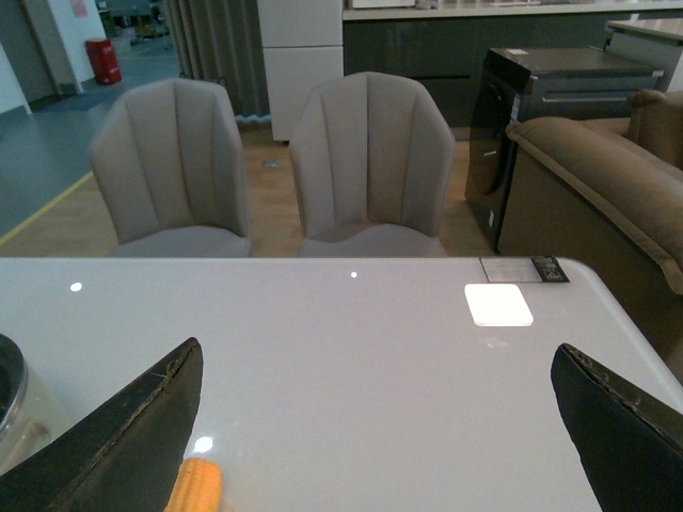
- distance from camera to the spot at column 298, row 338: 623 mm
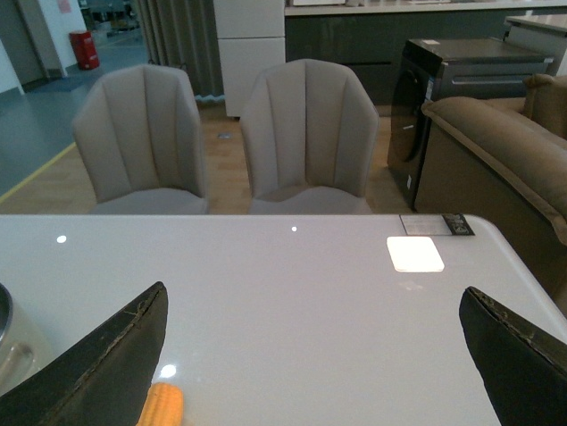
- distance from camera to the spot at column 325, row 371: 468 mm
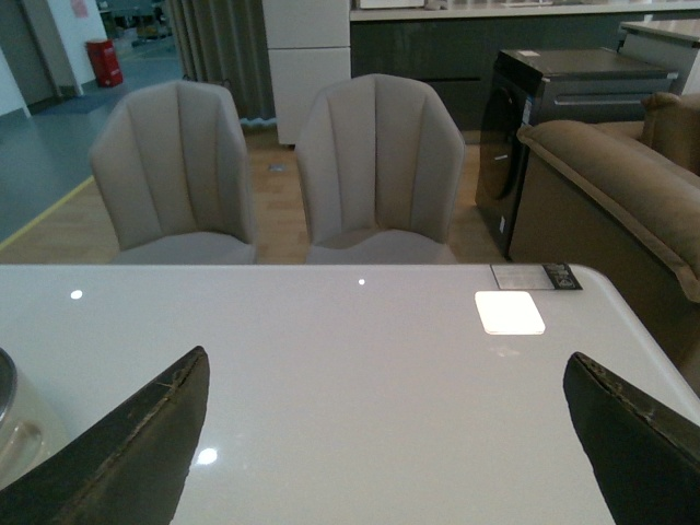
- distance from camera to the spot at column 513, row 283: 739 mm
